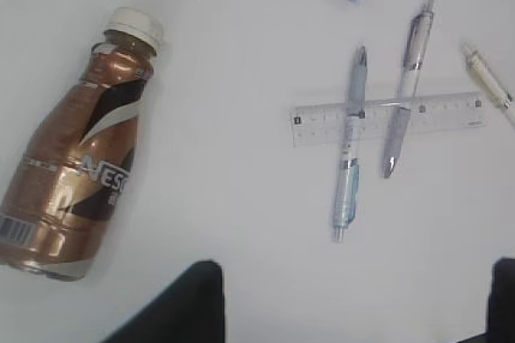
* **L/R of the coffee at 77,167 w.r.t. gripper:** left
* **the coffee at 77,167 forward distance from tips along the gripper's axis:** 0.201 m
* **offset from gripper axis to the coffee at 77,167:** 0.153 m left / 0.055 m down
